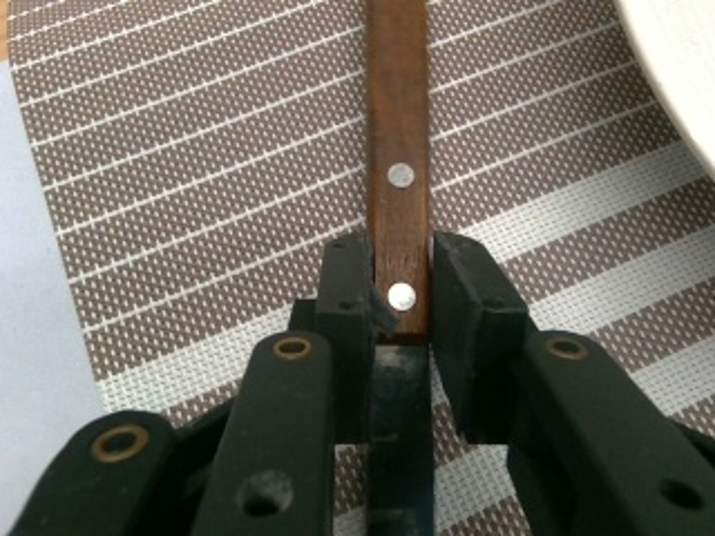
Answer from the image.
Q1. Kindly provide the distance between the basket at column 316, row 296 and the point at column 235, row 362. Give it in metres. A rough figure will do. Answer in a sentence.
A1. This photo doesn't show any basket.

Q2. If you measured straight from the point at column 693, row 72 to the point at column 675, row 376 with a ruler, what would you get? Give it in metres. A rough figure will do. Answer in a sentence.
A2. The point at column 693, row 72 and the point at column 675, row 376 are 0.06 m apart.

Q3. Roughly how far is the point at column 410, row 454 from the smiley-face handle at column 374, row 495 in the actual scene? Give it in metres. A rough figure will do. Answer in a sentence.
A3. I can't answer that: there isn't a smiley-face handle in the photo.

